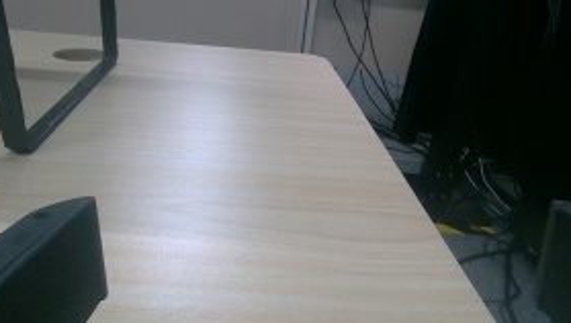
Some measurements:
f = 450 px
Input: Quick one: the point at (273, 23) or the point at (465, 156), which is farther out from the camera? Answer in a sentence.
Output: I'd go with the point at (273, 23).
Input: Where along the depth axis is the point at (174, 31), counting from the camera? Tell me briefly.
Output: Estimated at 1.50 m.
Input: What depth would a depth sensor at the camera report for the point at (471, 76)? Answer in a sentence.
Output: I'd estimate 1.19 m.
